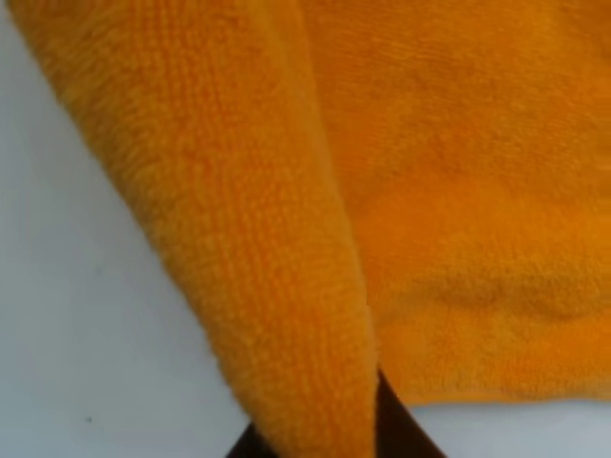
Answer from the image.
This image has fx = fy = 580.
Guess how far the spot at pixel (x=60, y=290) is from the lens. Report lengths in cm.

18.2

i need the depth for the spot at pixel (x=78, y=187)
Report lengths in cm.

16.9

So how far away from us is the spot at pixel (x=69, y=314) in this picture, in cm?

18.6

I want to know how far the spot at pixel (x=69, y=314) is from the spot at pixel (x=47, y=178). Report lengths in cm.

4.6

